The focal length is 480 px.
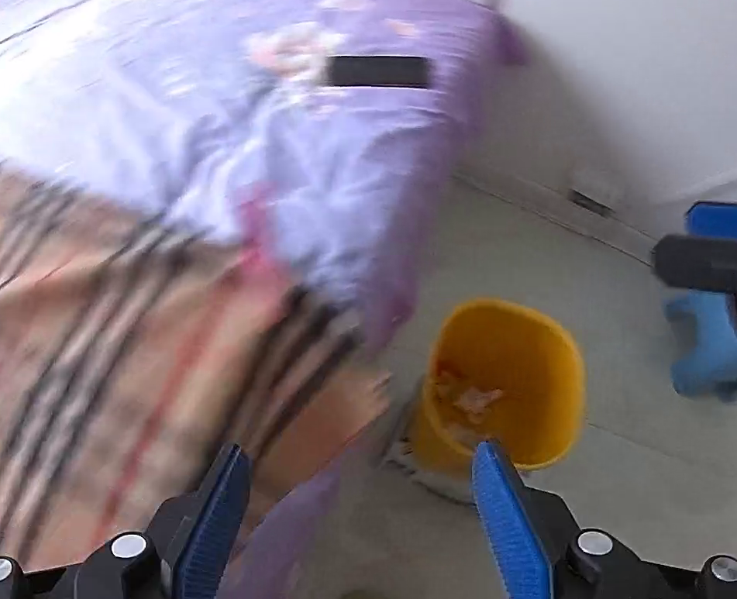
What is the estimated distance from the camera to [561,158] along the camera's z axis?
1063 millimetres

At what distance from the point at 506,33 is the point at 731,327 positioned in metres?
0.803

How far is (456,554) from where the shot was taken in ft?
2.619

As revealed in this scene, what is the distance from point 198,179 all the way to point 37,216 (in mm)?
379

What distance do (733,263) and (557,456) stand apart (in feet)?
1.581

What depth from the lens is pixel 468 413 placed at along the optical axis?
0.761 metres

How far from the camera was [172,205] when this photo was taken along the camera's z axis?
548mm

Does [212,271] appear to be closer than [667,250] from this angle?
No

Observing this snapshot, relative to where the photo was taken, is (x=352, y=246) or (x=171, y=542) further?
(x=352, y=246)

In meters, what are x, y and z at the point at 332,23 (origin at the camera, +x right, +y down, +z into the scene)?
(-0.060, -0.486, 0.735)

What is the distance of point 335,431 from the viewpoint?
18.4cm

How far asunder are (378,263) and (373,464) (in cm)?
50.0

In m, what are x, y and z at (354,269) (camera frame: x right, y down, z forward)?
(-0.015, -0.032, 0.504)

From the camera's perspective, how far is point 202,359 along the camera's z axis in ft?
0.563

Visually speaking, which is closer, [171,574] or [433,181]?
[171,574]

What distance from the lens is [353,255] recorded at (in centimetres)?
50.9

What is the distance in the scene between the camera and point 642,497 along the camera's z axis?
869 mm

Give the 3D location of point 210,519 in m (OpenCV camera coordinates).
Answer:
(-0.032, 0.044, 0.086)

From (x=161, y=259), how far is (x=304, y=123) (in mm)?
470

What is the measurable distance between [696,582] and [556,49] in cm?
102.5

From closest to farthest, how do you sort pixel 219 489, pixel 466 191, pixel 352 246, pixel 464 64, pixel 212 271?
pixel 219 489 < pixel 212 271 < pixel 352 246 < pixel 464 64 < pixel 466 191

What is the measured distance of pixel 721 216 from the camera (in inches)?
5.87

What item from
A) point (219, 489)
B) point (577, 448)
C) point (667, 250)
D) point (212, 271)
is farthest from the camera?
point (577, 448)
